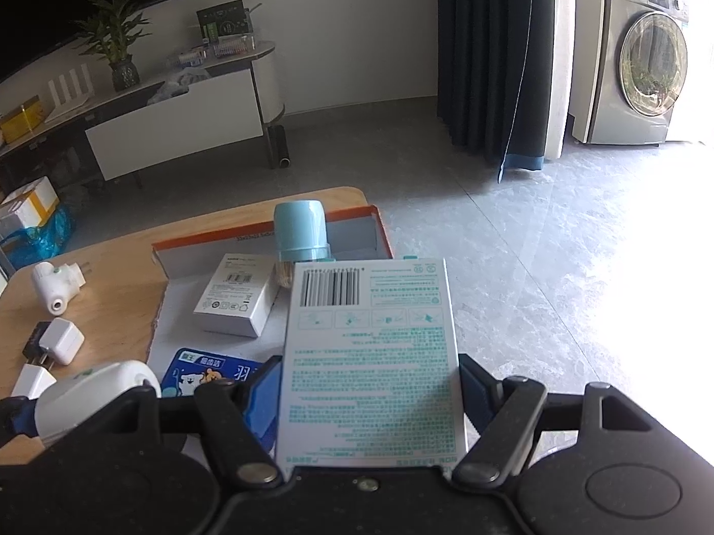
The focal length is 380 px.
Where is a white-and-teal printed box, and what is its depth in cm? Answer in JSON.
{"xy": [370, 347], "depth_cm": 13.1}
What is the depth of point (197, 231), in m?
0.431
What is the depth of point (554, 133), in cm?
116.9
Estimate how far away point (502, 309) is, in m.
0.804
